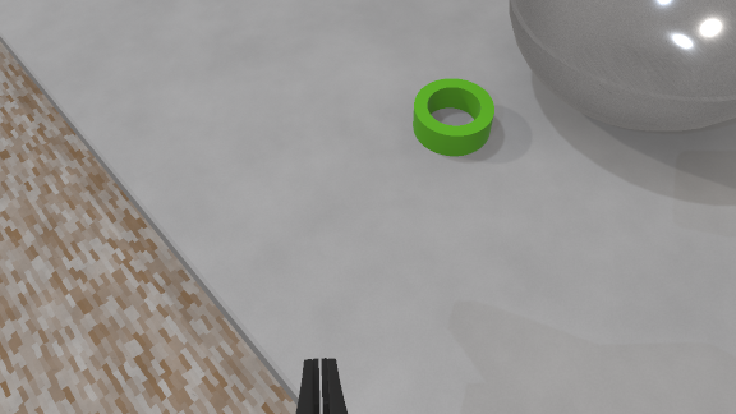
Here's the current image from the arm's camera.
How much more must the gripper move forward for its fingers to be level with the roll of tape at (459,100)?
8 in.
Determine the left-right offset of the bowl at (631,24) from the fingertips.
9 in to the right.
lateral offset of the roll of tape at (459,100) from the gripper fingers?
4 in to the right.
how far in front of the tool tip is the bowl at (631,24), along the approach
10 in.
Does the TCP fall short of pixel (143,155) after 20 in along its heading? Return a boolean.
False
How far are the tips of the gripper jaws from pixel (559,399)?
6 in.
